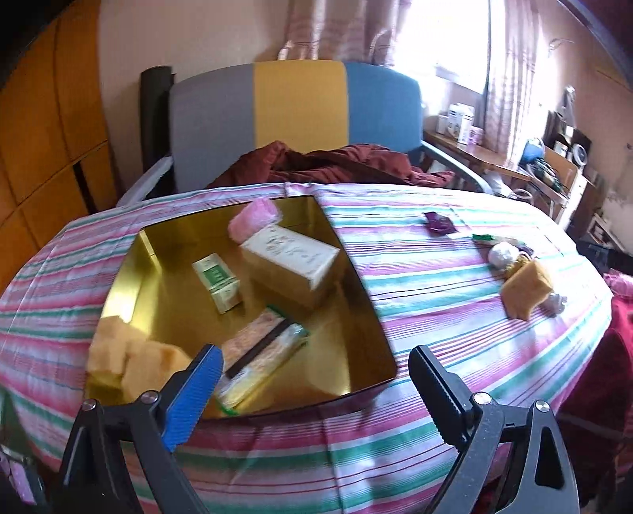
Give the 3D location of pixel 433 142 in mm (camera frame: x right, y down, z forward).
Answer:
(665, -751, 1094)

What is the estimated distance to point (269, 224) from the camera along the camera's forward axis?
0.289 meters

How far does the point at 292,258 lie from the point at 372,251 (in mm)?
142

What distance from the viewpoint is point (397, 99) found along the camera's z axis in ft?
2.699

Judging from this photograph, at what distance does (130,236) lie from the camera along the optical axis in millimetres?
375

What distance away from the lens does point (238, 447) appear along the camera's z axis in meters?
0.157

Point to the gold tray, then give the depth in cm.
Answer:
(353, 279), 23.8 cm

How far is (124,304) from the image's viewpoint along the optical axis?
0.232 m

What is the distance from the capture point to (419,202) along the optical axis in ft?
1.534

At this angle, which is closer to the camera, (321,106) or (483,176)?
(321,106)

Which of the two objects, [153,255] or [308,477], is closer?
[308,477]

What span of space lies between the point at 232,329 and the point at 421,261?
0.880ft

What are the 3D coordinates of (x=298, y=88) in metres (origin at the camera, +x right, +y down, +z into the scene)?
(-0.067, -0.752, 0.757)

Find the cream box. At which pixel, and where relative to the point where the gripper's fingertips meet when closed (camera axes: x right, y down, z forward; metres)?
(292, 257), offset (-0.022, -0.054, 0.115)

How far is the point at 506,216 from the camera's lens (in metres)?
0.479

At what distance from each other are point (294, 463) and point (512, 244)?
18.77 inches

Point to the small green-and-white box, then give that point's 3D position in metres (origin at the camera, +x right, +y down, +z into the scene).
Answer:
(218, 282), at (-0.102, 0.006, 0.246)

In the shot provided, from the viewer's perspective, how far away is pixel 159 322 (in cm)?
24.3

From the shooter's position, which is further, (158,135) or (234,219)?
(158,135)

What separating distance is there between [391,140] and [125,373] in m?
1.150
